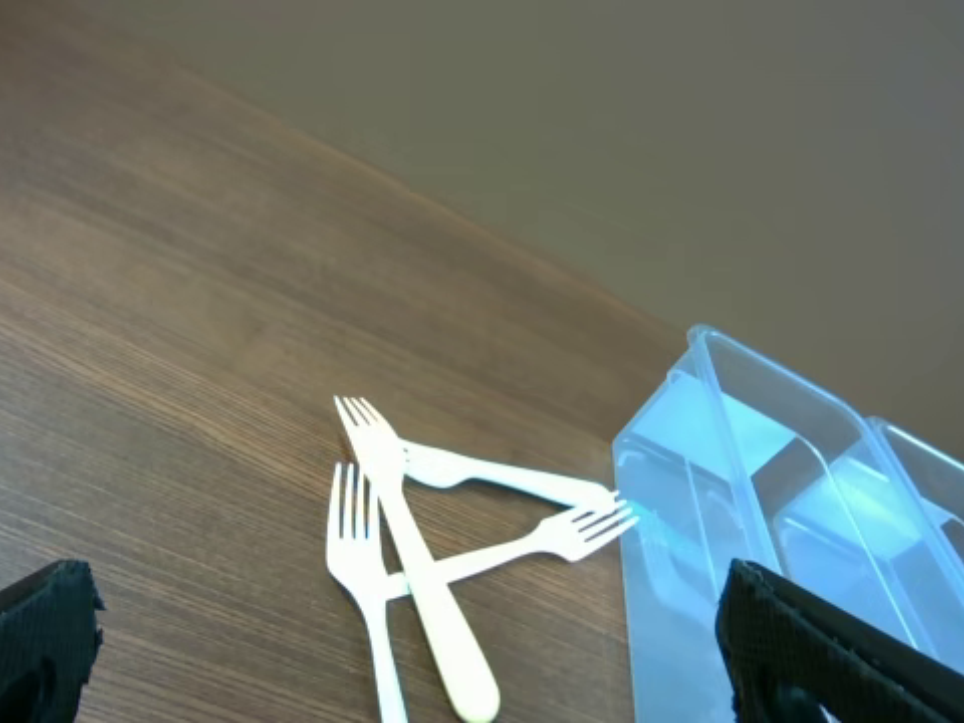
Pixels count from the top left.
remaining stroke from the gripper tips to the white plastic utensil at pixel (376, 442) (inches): 8
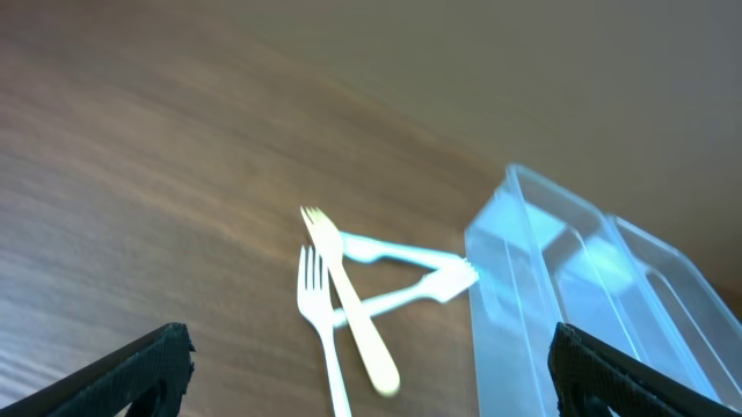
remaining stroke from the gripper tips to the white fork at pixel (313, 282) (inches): 7
